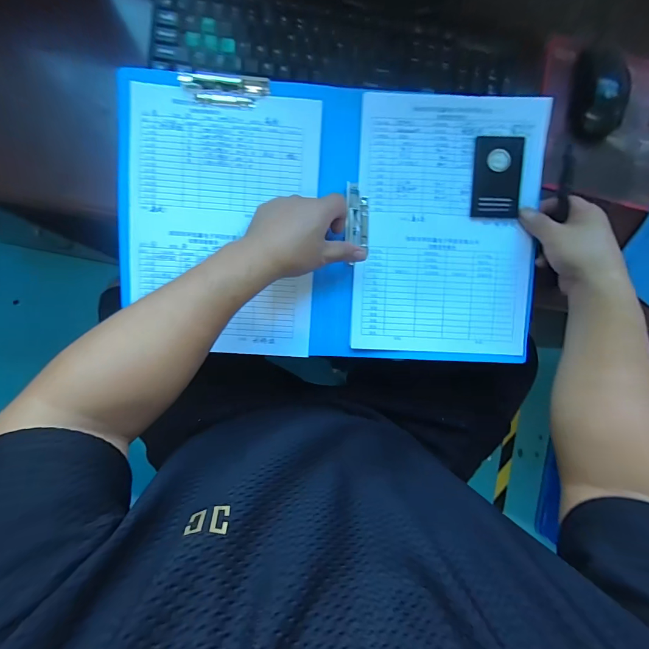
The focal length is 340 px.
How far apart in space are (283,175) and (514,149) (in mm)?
269

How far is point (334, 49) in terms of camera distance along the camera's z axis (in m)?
0.399

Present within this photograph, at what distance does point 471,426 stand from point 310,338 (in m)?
0.273

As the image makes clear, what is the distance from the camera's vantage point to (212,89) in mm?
383

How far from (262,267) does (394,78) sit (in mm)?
294

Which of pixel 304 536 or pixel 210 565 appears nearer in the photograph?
pixel 210 565

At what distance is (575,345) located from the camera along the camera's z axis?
0.356 metres

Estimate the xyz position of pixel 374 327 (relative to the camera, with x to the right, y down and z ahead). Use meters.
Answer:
(0.061, 0.004, 0.412)

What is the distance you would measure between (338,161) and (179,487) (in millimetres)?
367

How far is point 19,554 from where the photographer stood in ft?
0.538

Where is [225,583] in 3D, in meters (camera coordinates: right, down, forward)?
(-0.052, 0.137, 0.180)

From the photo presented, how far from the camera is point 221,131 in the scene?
38.3 centimetres

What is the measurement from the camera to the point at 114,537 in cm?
18.7

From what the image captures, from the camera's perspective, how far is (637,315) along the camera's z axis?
326 millimetres

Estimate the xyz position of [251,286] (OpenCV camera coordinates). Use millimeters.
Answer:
(-68, -35, 316)

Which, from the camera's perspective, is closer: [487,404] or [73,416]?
[73,416]

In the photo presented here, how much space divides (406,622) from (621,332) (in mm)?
323

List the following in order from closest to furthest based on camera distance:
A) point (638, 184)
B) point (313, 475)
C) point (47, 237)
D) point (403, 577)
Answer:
point (403, 577)
point (313, 475)
point (638, 184)
point (47, 237)

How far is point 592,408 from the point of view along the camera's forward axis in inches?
13.36

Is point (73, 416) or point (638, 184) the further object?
point (638, 184)

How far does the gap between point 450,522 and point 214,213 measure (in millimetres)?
385

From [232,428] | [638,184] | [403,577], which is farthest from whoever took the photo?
[638,184]

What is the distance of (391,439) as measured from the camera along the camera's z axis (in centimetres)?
39.9
